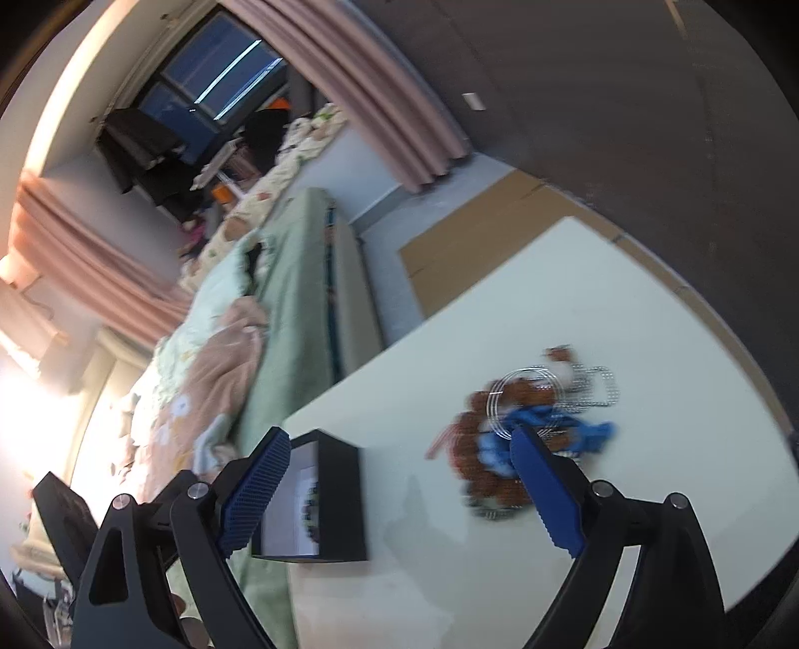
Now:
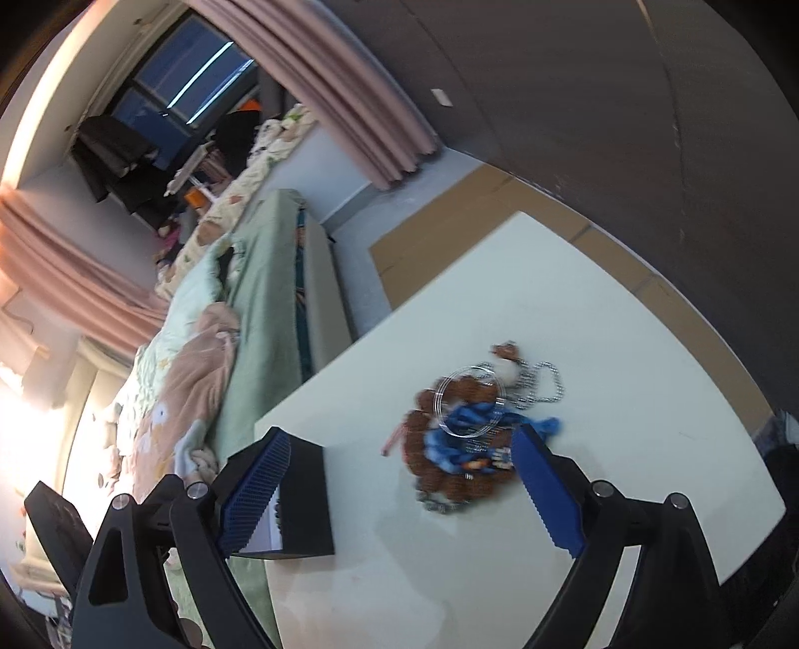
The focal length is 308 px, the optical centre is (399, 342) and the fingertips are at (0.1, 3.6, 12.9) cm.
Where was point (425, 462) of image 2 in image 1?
[479, 465]
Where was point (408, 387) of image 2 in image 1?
[455, 389]
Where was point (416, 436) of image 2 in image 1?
[468, 438]
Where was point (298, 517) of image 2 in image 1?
[330, 520]
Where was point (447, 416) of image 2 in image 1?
[502, 418]
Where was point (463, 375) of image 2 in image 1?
[517, 377]
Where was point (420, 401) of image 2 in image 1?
[473, 402]
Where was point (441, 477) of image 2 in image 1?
[496, 481]
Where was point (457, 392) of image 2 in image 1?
[512, 394]
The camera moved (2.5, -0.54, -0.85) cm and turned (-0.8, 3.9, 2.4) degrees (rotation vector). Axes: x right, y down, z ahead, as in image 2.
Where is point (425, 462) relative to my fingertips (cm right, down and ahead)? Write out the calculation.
In image 1: (479, 465)
Lens distortion: too large to triangulate
Depth ≈ 20.1 cm
Right of the camera ≈ 1.8 cm
Down from the camera ≈ 8.3 cm
Offset = (right, down, depth) - fingertips = (1.8, 8.3, 20.1) - (0.1, 3.6, 12.9) = (1.7, 4.7, 7.2) cm
Would the fingertips close on that exact spot? no
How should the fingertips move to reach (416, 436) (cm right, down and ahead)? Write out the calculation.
In image 1: (468, 438)
Lens distortion: too large to triangulate
Depth ≈ 22.0 cm
Right of the camera ≈ 1.3 cm
Down from the camera ≈ 7.0 cm
Offset = (right, down, depth) - fingertips = (1.3, 7.0, 22.0) - (0.1, 3.6, 12.9) = (1.2, 3.4, 9.1) cm
Would the fingertips close on that exact spot? no
